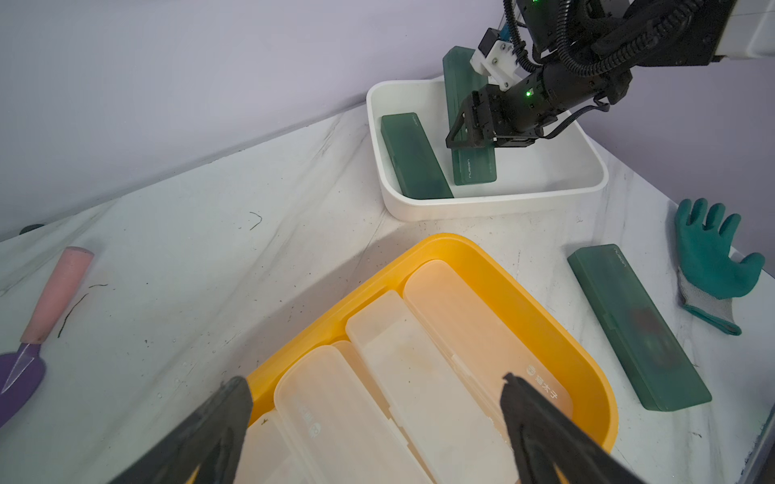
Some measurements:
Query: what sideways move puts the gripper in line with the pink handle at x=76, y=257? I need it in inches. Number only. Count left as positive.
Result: 14.0
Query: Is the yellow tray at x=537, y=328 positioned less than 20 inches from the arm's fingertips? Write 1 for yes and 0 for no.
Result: 1
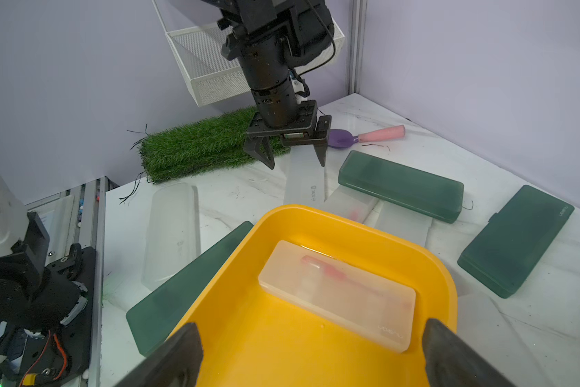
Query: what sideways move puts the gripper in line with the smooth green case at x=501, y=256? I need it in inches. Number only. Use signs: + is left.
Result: -10.2
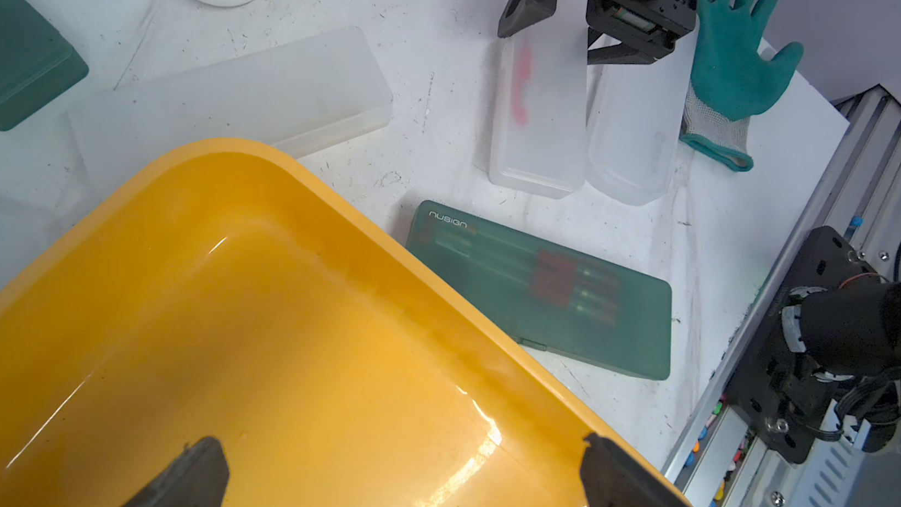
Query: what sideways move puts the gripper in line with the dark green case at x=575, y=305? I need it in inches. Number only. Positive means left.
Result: -4.5
